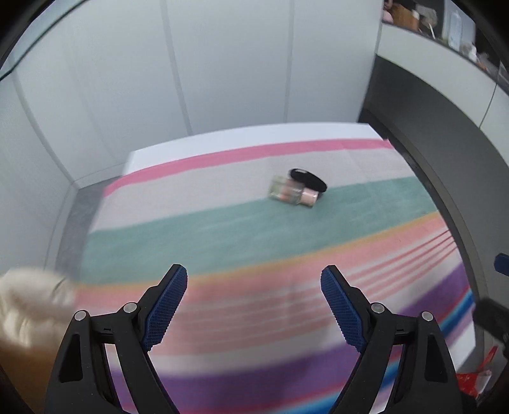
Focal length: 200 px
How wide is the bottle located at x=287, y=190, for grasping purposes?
3.0 cm
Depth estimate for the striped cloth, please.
16.9 cm
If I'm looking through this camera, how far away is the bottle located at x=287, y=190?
25.0 cm
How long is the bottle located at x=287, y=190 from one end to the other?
6.4 cm
